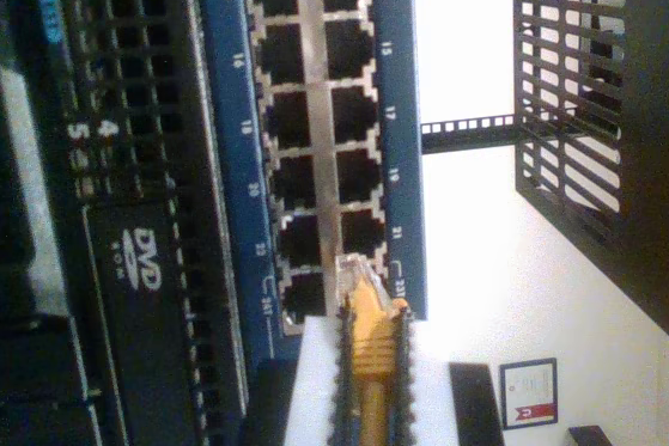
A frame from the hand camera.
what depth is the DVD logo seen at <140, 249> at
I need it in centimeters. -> roughly 14.8 centimeters
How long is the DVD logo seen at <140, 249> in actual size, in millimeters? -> roughly 12 millimeters
